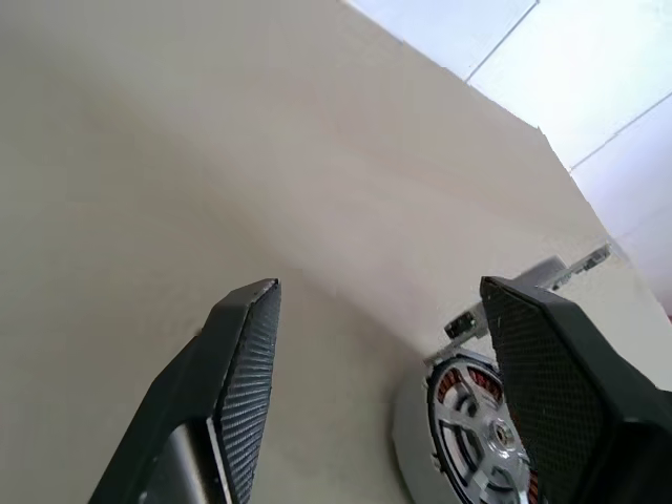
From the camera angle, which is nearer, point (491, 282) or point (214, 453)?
point (214, 453)

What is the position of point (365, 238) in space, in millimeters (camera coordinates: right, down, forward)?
(21, -11, 292)

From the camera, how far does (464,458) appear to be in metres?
0.18

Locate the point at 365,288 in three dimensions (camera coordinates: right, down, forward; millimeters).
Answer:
(19, 21, 261)

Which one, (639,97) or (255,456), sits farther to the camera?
(639,97)

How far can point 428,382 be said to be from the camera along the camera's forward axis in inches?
7.72

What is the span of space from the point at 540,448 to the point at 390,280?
20.3 centimetres

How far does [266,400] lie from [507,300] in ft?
0.18

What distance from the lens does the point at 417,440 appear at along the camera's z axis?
0.18 m

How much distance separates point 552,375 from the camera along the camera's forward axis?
2.82 inches

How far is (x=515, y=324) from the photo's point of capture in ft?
0.28

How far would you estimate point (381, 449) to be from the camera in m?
0.20

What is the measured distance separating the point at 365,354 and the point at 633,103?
3.030 ft

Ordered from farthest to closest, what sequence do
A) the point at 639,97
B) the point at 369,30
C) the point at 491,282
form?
the point at 639,97
the point at 369,30
the point at 491,282

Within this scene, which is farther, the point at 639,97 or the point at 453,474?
the point at 639,97

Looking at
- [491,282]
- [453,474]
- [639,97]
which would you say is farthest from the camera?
[639,97]

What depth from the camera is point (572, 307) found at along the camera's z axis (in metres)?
0.08

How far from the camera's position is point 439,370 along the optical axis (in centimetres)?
20.0

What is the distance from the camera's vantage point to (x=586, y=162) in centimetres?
93.5

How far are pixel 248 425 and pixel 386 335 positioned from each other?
7.09 inches

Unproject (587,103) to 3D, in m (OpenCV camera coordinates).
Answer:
(0.504, -0.303, 0.826)

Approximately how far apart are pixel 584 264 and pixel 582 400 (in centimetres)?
9.8

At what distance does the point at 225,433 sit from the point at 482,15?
0.77m
